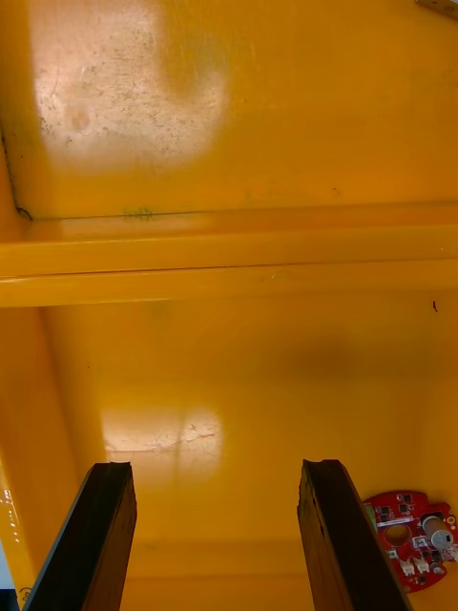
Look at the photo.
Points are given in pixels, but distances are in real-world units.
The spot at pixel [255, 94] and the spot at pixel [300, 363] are 7 in apart.
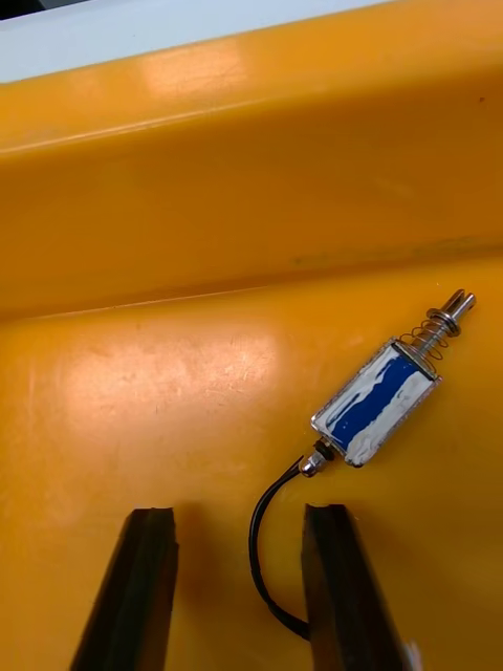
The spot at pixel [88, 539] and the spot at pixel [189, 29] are 7 in apart.
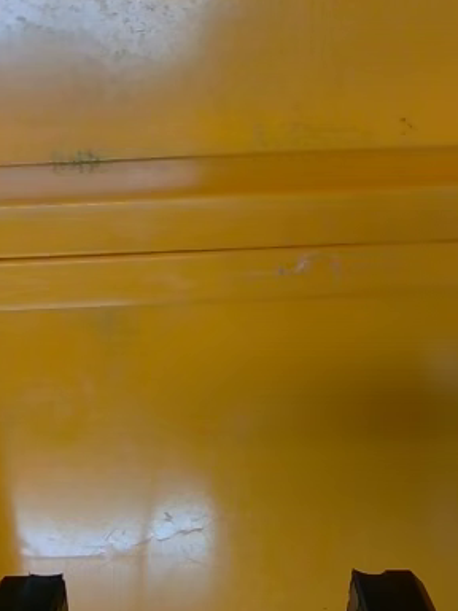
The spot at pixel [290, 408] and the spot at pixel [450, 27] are 6 in apart.
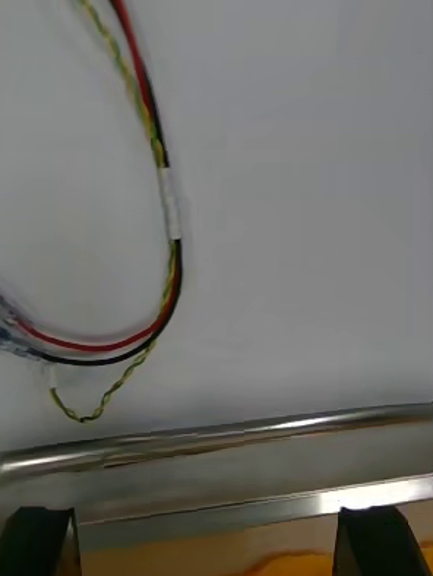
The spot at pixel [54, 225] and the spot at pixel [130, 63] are 2 in apart.
